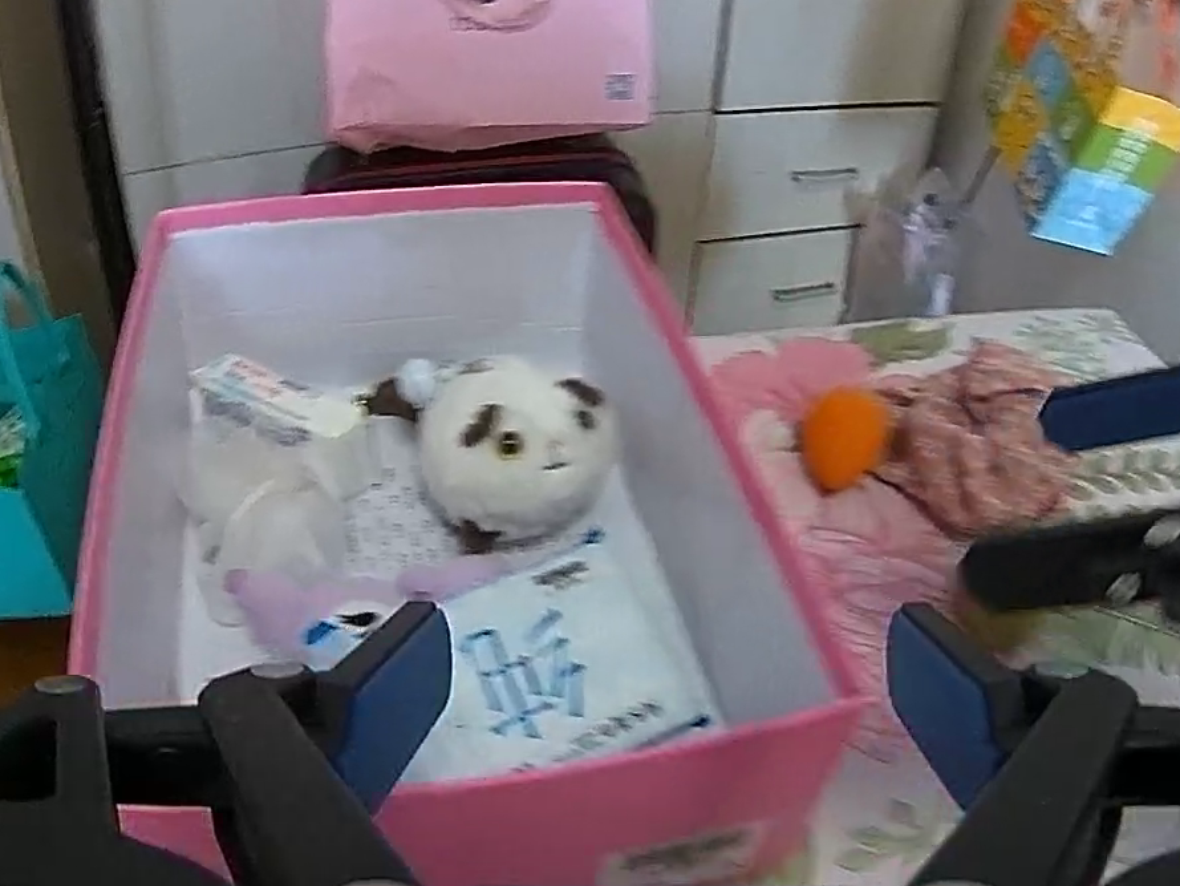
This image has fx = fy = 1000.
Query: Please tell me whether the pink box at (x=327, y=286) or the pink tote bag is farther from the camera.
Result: The pink tote bag.
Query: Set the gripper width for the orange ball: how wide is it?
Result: 4.9 cm.
